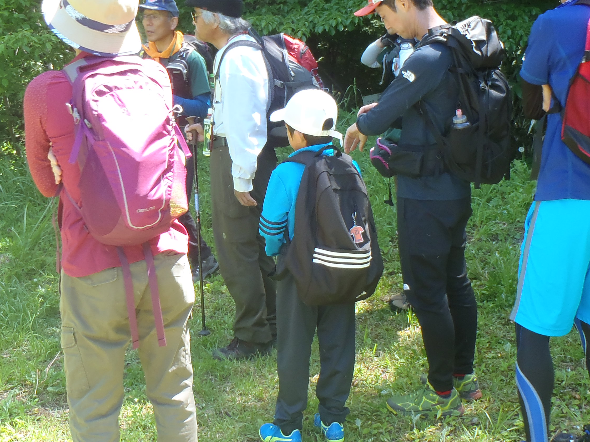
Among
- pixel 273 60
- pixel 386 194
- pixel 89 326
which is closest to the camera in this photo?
pixel 89 326

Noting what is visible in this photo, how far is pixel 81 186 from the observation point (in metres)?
2.48

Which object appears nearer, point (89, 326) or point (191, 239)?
point (89, 326)

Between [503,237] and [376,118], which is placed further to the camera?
[503,237]

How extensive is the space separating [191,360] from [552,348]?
2039mm

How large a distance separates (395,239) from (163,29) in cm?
240

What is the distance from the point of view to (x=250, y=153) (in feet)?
12.8

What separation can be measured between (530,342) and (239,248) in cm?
185

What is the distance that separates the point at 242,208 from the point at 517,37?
179 inches

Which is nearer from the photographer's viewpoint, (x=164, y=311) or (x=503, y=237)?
(x=164, y=311)

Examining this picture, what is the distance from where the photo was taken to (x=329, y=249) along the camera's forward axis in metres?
3.26

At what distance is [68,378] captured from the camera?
104 inches

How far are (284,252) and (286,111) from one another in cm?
62

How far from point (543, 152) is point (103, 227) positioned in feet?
5.42

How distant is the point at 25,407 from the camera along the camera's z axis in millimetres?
4039

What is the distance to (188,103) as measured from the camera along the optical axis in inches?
197

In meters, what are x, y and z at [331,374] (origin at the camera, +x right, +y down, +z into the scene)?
(0.16, 0.69, 3.58)

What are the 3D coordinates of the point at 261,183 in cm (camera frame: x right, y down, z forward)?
(-18, -21, 426)

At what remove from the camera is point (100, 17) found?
8.33ft

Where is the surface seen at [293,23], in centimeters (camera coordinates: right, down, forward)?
(-1, -207, 806)

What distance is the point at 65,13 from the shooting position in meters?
2.57

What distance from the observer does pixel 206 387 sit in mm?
4156

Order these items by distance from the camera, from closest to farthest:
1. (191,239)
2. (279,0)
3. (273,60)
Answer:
(273,60) < (191,239) < (279,0)
